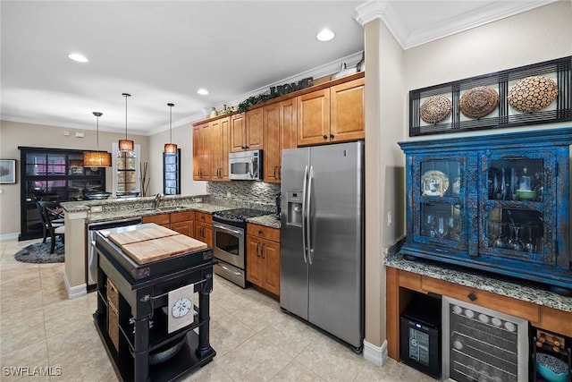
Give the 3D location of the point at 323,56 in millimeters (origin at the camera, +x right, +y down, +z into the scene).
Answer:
(432, -1563, 2881)

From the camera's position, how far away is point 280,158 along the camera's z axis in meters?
3.21

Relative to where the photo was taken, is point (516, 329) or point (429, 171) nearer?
point (516, 329)

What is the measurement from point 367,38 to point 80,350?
3.66m

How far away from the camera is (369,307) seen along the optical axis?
6.90 ft

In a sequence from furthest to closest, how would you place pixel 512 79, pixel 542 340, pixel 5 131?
pixel 5 131
pixel 512 79
pixel 542 340

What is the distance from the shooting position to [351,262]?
2158 millimetres

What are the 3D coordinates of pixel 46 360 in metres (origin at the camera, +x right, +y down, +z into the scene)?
(-1.99, 1.41, 2.05)

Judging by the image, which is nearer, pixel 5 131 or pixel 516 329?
pixel 516 329

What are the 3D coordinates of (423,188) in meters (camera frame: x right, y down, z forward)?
(1.16, -0.02, 2.09)

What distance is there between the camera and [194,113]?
18.2 ft

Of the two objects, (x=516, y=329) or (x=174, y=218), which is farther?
(x=174, y=218)

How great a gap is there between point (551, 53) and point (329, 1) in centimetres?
170

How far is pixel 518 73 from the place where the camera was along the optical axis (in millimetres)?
1939

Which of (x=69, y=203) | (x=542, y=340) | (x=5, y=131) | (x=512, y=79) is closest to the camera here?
(x=542, y=340)

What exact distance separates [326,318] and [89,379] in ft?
6.38

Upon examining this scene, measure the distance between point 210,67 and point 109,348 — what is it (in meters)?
3.18

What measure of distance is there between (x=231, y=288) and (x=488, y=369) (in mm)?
2744

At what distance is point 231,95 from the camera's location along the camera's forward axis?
4309 millimetres

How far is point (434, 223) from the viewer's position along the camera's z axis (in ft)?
6.75

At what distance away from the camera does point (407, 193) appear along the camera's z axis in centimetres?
213

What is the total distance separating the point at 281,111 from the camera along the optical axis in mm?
3156

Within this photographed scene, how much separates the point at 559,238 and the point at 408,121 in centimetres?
145
